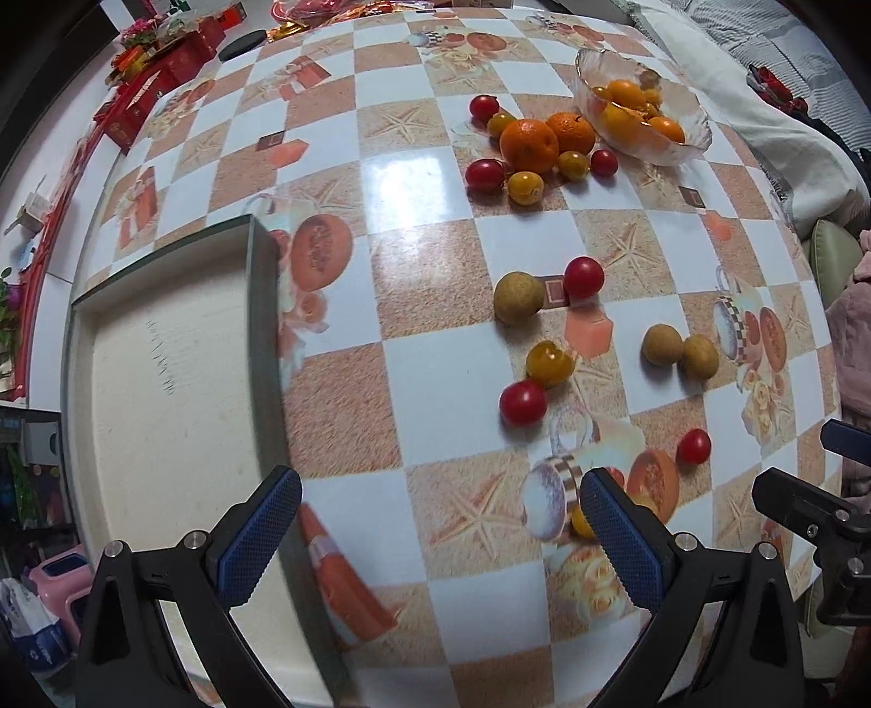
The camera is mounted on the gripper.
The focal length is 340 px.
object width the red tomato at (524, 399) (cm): 2
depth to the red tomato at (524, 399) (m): 0.15
